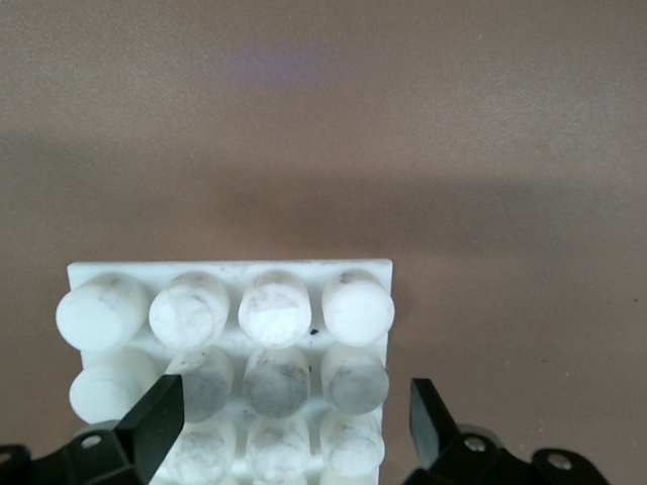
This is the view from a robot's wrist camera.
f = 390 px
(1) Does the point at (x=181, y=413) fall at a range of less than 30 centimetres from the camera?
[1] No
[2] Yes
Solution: [2] Yes
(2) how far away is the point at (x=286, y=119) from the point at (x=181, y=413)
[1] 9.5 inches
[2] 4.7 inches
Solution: [2] 4.7 inches
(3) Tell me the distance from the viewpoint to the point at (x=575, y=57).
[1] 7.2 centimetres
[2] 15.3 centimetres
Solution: [2] 15.3 centimetres
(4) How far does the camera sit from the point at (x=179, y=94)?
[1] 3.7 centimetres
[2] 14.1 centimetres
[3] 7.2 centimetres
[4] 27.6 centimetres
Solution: [2] 14.1 centimetres
